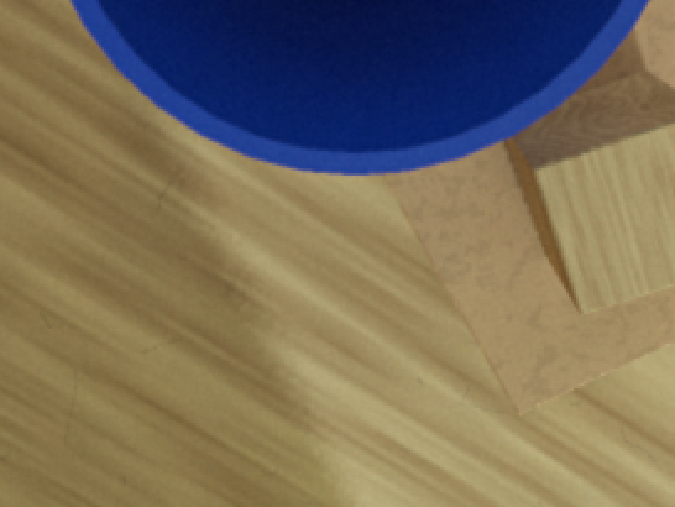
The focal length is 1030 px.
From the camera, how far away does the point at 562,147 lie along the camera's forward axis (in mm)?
175

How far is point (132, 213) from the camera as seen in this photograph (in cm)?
22.6

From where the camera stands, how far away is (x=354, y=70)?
0.507 ft

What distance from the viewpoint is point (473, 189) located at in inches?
7.98

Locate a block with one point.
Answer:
[626,191]
